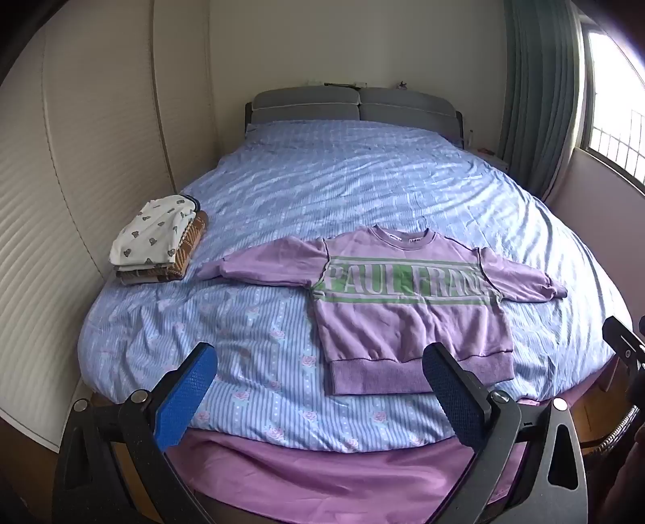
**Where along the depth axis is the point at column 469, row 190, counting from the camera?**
~81.6cm

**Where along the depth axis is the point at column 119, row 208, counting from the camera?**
~101.1cm

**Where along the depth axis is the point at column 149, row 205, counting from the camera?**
~53.8cm

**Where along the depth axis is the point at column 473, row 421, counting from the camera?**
~6.1cm

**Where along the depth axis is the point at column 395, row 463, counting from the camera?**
~26.5cm

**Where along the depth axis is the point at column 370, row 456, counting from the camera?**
~27.4cm

